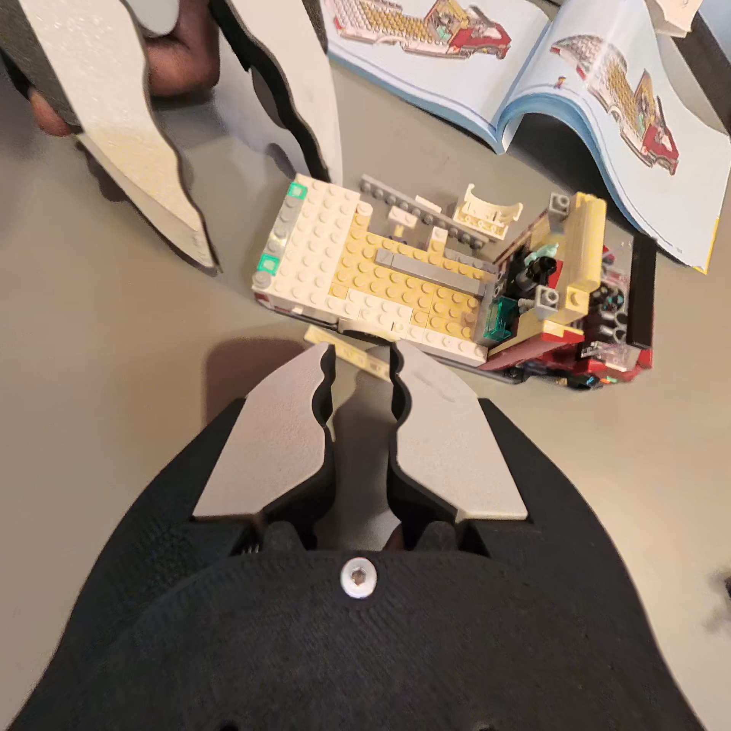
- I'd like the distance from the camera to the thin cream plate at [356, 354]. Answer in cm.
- about 15.5 cm
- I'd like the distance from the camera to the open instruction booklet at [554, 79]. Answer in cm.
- about 16.5 cm
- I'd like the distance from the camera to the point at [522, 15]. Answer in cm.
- about 21.9 cm
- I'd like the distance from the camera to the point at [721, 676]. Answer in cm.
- about 15.0 cm
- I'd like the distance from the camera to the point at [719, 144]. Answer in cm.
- about 23.2 cm
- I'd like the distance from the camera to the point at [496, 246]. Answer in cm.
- about 18.5 cm
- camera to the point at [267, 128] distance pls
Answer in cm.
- about 17.9 cm
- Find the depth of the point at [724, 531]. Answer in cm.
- about 16.7 cm
